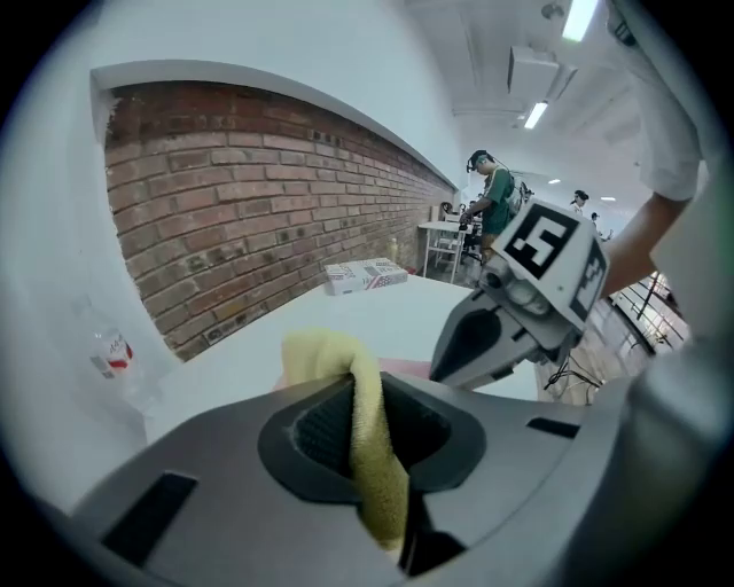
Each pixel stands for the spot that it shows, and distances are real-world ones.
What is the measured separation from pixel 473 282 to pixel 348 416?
8.910ft

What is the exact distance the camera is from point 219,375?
24.6cm

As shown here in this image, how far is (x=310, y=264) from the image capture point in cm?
76.1

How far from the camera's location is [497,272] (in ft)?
0.42

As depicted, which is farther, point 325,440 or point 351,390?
point 351,390

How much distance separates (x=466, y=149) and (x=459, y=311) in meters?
4.82

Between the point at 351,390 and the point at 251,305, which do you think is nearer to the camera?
the point at 351,390

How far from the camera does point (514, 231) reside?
0.12 m

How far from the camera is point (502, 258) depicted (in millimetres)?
129

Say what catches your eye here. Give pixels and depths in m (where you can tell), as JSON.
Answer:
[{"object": "cloth", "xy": [358, 423], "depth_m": 0.079}, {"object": "small clear bottle", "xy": [115, 357]}]

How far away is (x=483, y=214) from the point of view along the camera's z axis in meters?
1.41

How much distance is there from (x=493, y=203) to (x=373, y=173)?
1131 mm

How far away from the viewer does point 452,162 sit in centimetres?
227.7

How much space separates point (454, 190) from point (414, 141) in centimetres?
348.5

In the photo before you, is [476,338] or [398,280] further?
[398,280]

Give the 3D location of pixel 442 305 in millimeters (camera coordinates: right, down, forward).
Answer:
(210, 43, 450)

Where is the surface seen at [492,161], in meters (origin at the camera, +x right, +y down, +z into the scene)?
(1.222, -1.241, 1.206)

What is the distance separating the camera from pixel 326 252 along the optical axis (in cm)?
82.9
